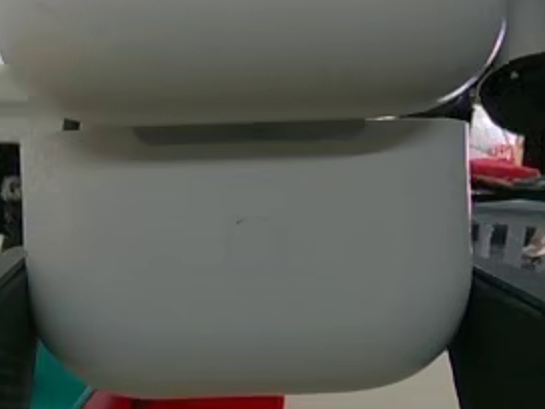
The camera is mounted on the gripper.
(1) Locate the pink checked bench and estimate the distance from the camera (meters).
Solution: No pink checked bench in view
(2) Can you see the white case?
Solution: Yes
